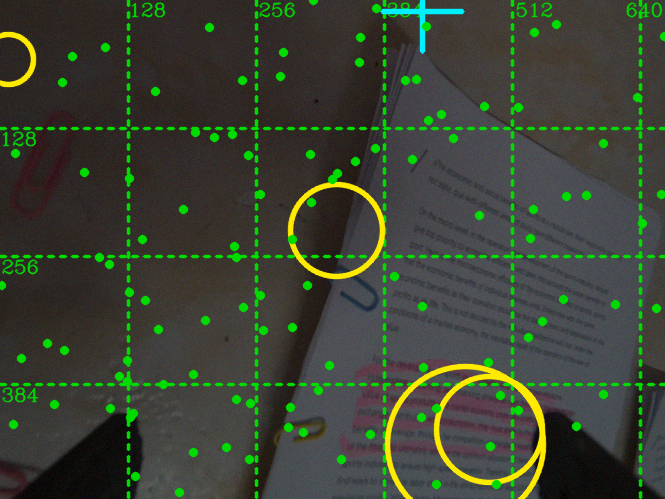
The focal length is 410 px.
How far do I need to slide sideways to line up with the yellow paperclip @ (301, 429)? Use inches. left: 0.5
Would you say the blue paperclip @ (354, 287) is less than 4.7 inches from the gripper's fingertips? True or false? True.
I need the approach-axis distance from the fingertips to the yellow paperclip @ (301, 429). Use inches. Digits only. 1.5
